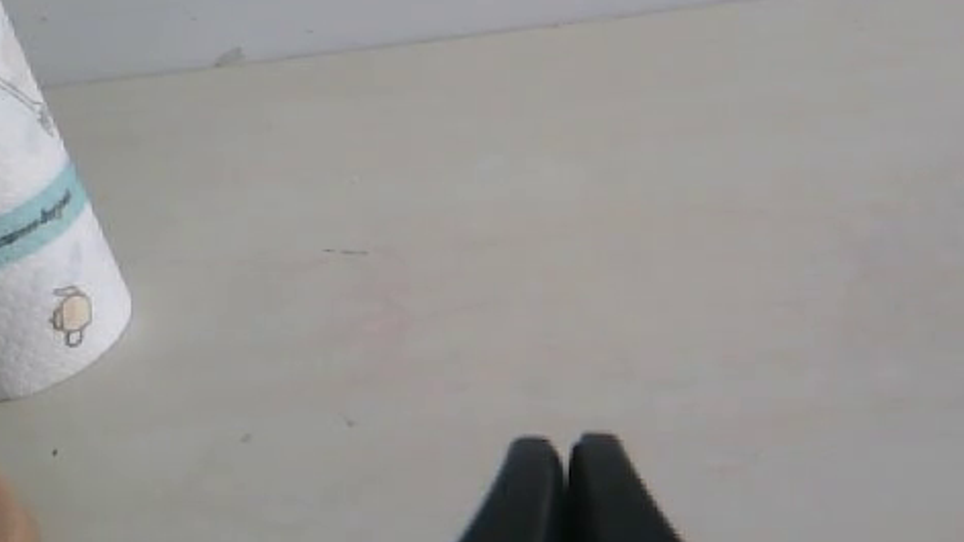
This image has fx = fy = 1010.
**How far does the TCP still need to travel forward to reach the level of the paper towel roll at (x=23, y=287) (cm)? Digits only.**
26.9

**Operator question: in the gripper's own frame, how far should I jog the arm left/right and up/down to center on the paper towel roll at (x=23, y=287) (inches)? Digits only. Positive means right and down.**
[-8.3, 3.3]

